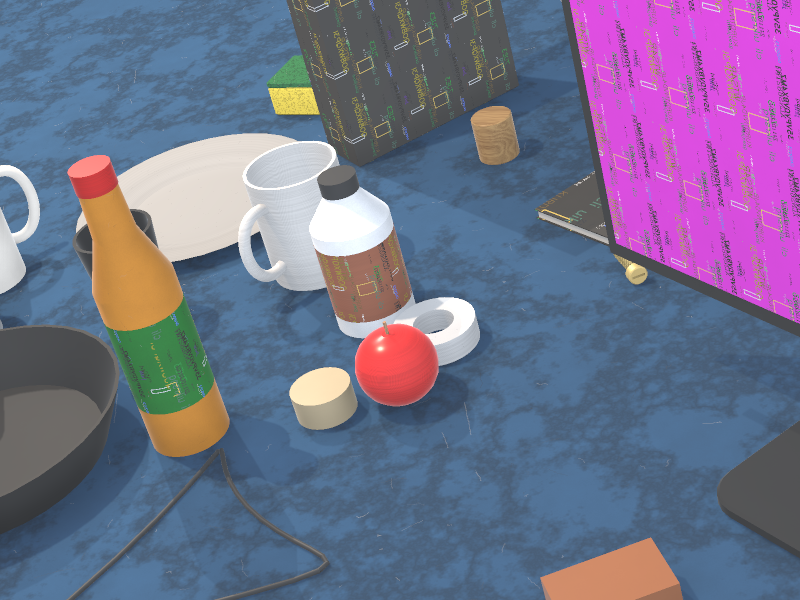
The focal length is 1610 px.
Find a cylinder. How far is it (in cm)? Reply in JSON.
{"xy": [495, 135], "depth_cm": 143.1}
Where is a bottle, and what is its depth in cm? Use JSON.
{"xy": [148, 320], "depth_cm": 112.4}
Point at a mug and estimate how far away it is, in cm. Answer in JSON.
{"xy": [286, 212], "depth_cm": 130.2}
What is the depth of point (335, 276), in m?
1.237
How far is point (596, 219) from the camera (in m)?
1.311
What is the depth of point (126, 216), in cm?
110.5
